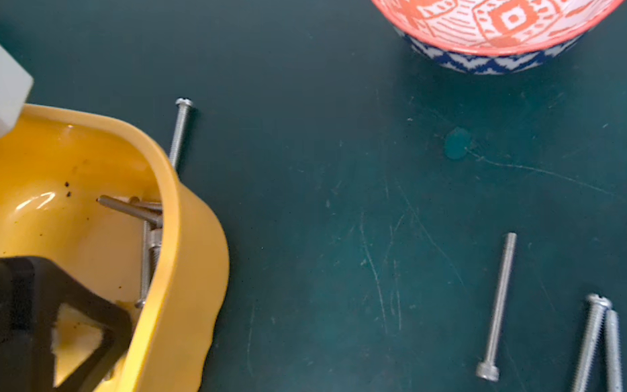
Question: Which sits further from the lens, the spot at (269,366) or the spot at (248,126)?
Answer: the spot at (248,126)

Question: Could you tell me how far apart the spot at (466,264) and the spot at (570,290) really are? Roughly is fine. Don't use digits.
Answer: four centimetres

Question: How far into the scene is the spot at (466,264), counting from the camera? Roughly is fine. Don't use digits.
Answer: nineteen centimetres

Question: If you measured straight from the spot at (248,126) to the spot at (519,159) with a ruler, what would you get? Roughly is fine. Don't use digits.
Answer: fourteen centimetres

